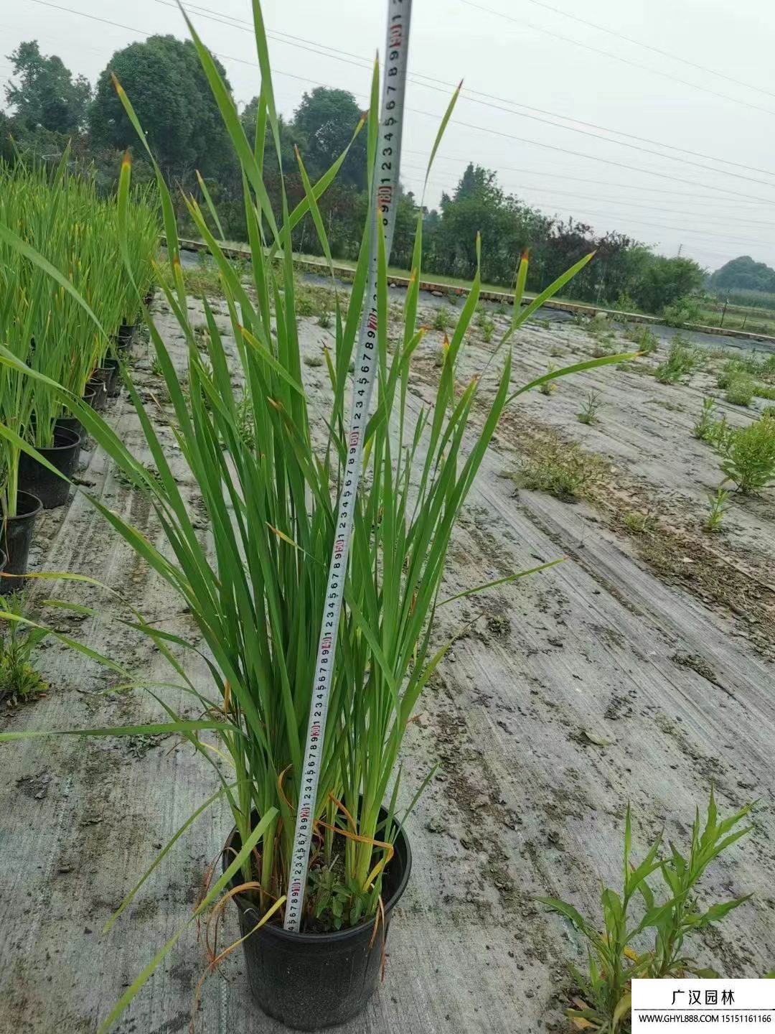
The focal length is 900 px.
The estimated width of the black plastic pot at column 44, row 476 is 18 centimetres.
Width-wise, the pot rim at column 333, row 933 comes in at 20 centimetres.
The camera is separated from the pot rim at column 333, row 933 by 122 centimetres.
The object referred to as the small weed at column 559, row 469 is roughly 31 centimetres long.
Measured point to point, the black plastic pot at column 44, row 476 and the pot rim at column 333, row 933 are 144 centimetres apart.
